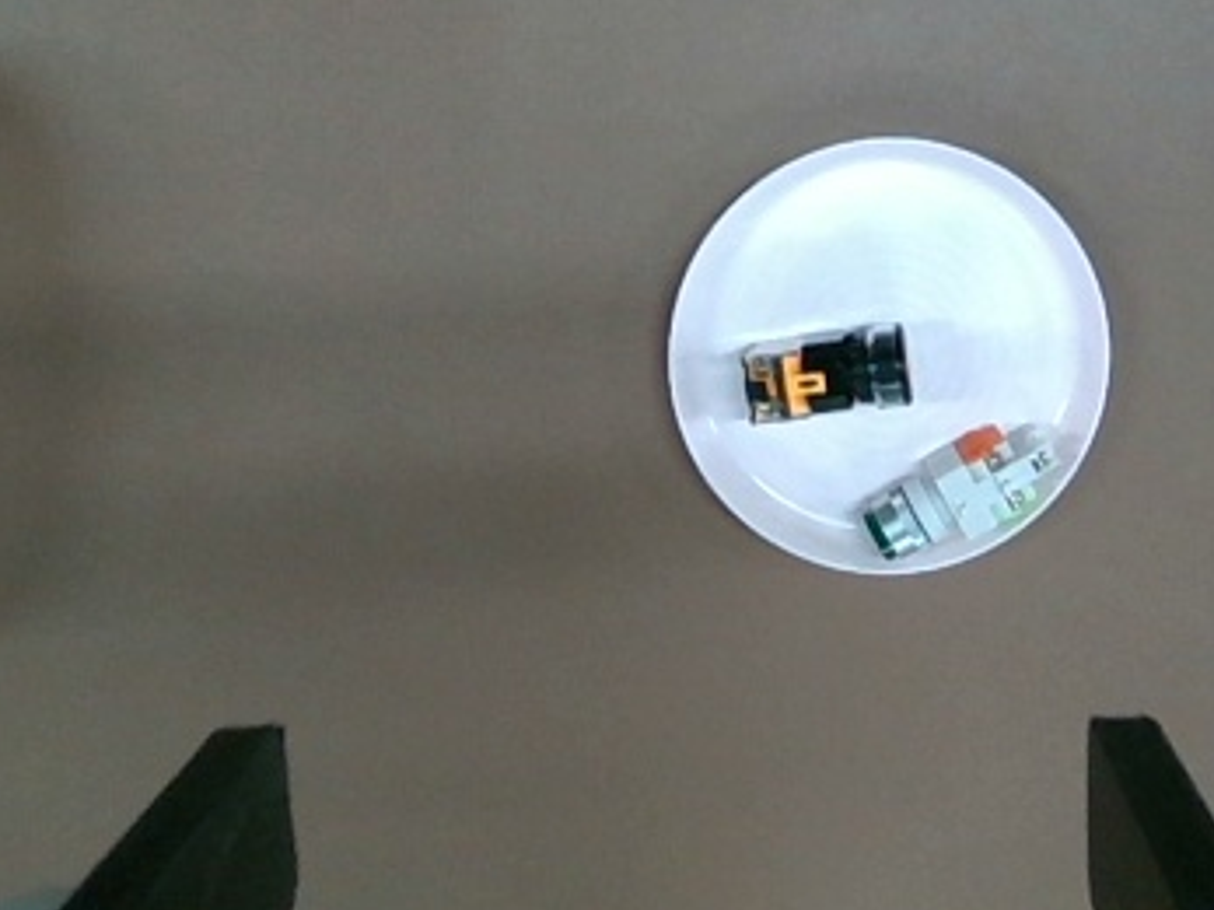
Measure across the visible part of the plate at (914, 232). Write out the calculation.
Actual size ≈ 18.5 cm
Edges: (669, 355), (1107, 355)
Size in pixels = 1107 - 669 = 438 px
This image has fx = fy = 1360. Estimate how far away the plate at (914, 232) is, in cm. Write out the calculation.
Depth = focal length * actual size / size in pixels = 1360 * 18.5 / 438 = 57.4 cm
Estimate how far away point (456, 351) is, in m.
0.58
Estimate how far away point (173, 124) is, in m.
0.57
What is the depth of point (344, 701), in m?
0.59
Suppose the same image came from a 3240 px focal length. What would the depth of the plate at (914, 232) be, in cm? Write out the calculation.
Depth = focal length * actual size / size in pixels = 3240 * 18.5 / 438 = 136.8 cm
